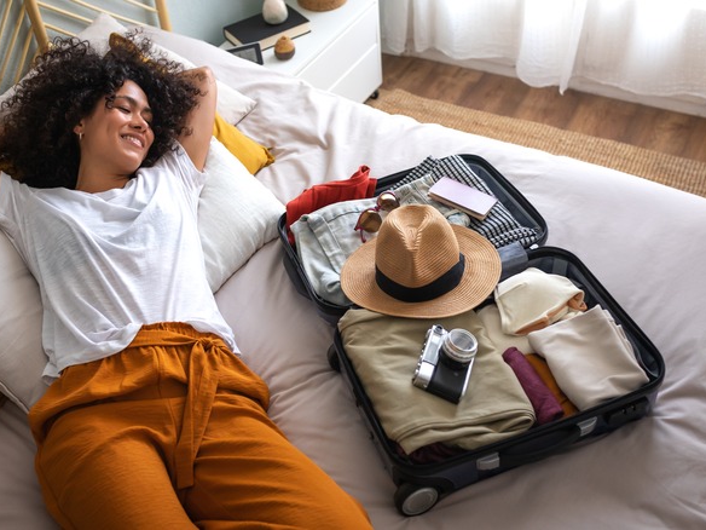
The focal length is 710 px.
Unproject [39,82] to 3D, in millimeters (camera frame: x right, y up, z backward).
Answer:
(-767, 445, -1706)

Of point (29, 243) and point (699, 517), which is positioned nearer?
point (699, 517)

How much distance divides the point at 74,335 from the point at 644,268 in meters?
1.17

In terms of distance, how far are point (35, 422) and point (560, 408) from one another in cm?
94

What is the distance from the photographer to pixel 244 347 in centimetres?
151

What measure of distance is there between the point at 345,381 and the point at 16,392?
25.4 inches

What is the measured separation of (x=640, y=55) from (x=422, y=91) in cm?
88

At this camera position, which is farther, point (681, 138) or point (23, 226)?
point (681, 138)

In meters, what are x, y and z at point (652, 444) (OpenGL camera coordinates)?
(0.51, -0.31, -1.23)

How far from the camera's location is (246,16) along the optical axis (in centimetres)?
281

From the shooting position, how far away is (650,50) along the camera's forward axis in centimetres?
266

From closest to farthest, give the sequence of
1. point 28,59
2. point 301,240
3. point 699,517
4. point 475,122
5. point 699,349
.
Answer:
point 699,517, point 699,349, point 301,240, point 28,59, point 475,122

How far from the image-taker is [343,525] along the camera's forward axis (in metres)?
1.11

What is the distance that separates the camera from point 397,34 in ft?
10.6

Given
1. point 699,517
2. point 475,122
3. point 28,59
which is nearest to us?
point 699,517

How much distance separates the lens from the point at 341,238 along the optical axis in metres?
1.59

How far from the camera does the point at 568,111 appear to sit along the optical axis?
289cm

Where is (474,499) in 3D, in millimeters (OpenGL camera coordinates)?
(205, -396, -1212)

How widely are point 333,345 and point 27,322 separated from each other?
2.03 feet

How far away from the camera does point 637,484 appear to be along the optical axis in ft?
3.89

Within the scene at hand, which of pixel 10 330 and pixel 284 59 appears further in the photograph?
pixel 284 59

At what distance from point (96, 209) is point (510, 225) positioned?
911 mm

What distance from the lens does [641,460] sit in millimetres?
1212
